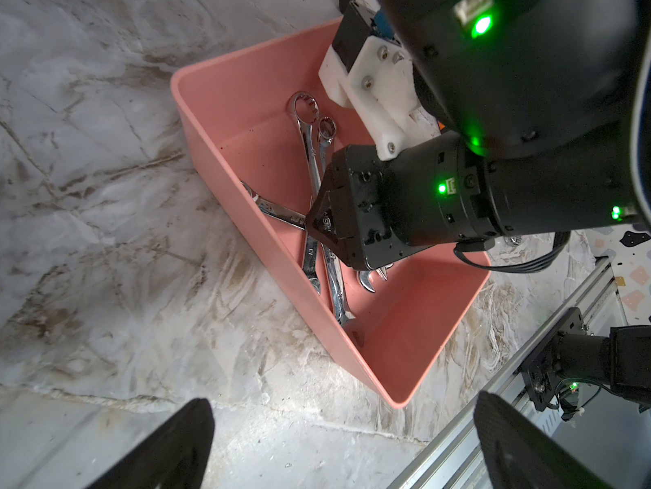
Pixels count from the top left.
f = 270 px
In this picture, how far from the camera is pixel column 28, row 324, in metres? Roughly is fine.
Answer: Seen from the camera, pixel column 28, row 324 lies at a depth of 0.17m.
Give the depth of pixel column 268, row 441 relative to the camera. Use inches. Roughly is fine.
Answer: Pixel column 268, row 441 is at a depth of 9in.
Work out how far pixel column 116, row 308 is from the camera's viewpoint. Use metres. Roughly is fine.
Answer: Pixel column 116, row 308 appears at a camera distance of 0.19m.
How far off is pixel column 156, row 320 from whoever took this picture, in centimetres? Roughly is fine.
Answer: In this image, the depth of pixel column 156, row 320 is roughly 20cm.
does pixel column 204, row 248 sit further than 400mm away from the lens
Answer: No.
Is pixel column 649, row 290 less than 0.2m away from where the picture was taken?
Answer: No.
